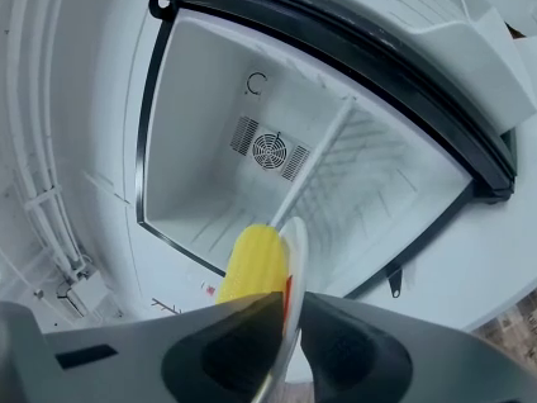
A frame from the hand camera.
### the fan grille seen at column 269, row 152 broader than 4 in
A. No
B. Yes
A. No

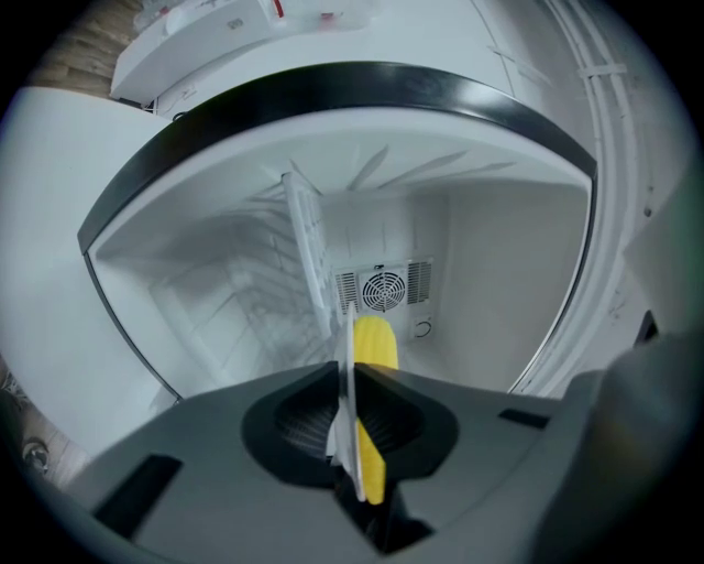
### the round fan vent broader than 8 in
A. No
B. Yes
A. No

